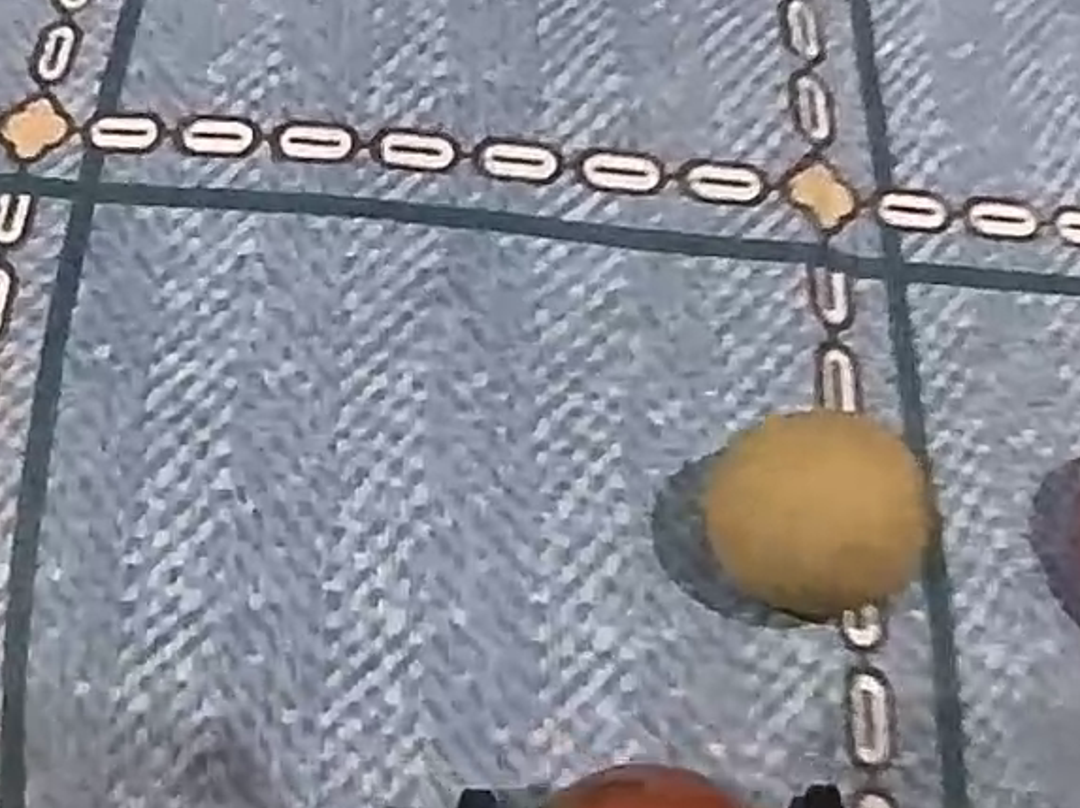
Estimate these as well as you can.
Which side of the image has the yellow-green fruit at (x=811, y=503) in it, right or left? right
Is a small leftward camera yaw a good way to centre the yellow-green fruit at (x=811, y=503)? no
